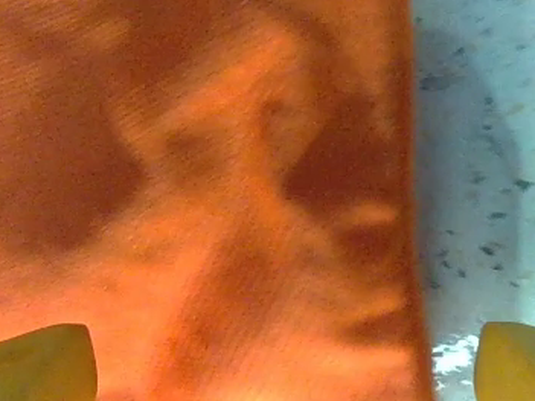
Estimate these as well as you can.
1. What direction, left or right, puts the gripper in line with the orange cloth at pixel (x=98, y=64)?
Left, that's it.
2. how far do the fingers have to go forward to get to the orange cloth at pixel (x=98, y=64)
Approximately 3.7 centimeters.
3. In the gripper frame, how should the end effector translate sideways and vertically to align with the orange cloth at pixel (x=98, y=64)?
Go 3.5 centimeters left and 3.4 centimeters up.
